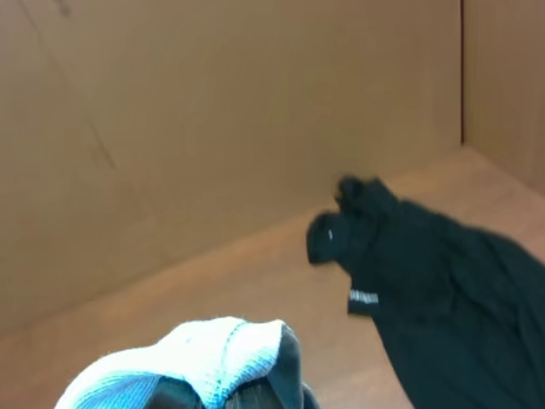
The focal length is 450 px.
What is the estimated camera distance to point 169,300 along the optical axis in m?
0.856

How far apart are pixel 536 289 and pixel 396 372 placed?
226 mm

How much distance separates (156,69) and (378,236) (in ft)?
1.543

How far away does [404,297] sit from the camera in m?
0.730

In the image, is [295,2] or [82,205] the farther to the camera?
[82,205]

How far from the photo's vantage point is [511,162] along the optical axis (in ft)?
2.908

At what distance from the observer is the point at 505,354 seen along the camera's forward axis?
0.635m

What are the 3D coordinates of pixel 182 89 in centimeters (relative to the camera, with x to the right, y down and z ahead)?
(-14.6, -18.6, 70.8)

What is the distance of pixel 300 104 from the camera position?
80.4 centimetres

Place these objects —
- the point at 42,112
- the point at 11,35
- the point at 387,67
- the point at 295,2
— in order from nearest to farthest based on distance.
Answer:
1. the point at 11,35
2. the point at 42,112
3. the point at 295,2
4. the point at 387,67

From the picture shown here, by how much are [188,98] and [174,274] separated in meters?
0.374

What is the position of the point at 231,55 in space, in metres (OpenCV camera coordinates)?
(-0.067, -0.236, 0.704)

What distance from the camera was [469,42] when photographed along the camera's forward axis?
2.768 ft

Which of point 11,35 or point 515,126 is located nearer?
point 11,35

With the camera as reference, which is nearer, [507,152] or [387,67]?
[387,67]

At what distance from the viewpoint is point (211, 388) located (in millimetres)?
72

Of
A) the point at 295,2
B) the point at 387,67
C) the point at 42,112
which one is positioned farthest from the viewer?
the point at 387,67

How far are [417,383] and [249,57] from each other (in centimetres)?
53.8

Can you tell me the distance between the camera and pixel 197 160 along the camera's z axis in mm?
800

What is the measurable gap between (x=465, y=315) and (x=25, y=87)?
0.722m

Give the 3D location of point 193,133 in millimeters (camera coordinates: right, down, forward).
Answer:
(-137, -123, 762)

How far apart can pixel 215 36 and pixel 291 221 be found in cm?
41.7

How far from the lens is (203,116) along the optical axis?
75.1cm
